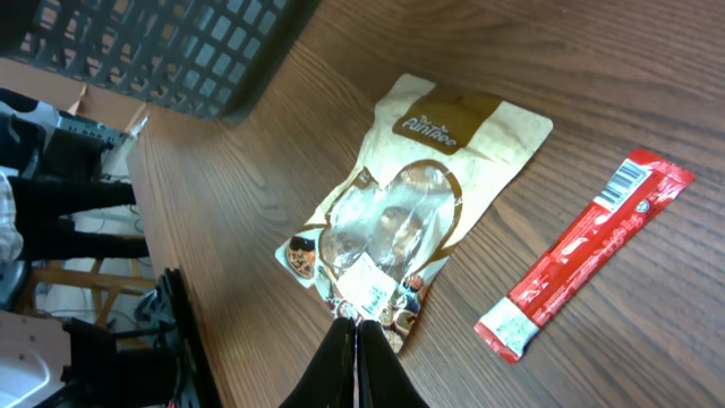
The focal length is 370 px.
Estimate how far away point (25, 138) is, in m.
3.143
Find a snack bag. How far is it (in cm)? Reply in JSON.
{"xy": [451, 141], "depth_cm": 28.8}
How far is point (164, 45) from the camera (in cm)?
40.0
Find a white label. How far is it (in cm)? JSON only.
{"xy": [366, 287], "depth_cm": 29.3}
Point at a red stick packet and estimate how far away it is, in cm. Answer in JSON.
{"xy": [648, 181], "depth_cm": 21.8}
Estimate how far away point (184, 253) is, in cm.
54.5
